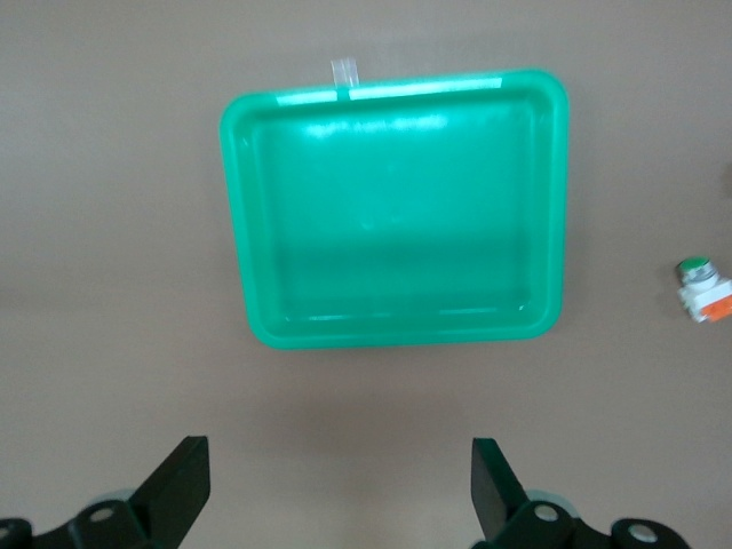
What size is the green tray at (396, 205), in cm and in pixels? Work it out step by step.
True size ≈ 33.3 cm
Opposite edges: (229, 208), (567, 194)
Size in pixels = √((567 - 229)² + (208 - 194)²) = 338 px
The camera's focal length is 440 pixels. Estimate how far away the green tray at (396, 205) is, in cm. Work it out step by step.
Depth = focal length · true size / size in pixels = 440 · 33.3 / 338 = 43.3 cm
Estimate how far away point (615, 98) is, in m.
0.426
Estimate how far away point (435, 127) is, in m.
0.443
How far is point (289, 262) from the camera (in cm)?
48.9
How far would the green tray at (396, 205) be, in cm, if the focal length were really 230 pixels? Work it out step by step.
Depth = focal length · true size / size in pixels = 230 · 33.3 / 338 = 22.7 cm
